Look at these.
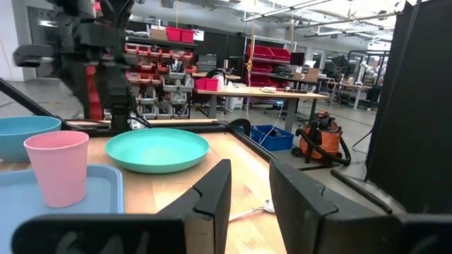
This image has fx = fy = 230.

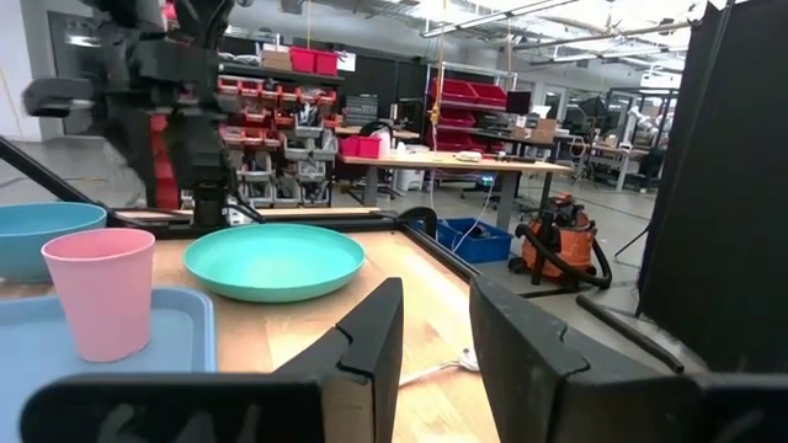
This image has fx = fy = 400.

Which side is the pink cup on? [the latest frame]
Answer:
Left.
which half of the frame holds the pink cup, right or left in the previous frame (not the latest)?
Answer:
Left.
